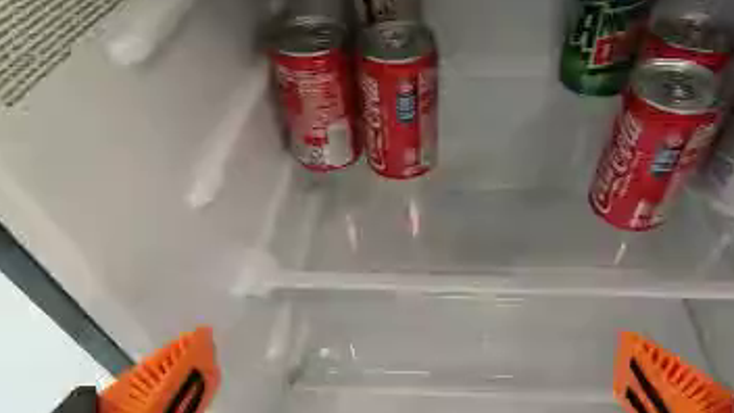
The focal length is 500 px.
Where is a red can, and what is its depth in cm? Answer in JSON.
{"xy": [662, 132], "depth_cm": 28.5}
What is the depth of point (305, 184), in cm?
40.8
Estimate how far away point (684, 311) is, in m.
0.519
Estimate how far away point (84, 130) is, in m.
0.187
